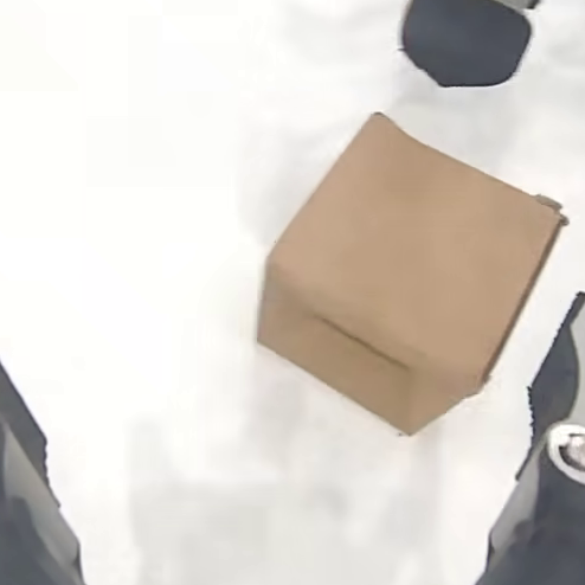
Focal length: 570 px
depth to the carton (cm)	19.5
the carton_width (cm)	8.4
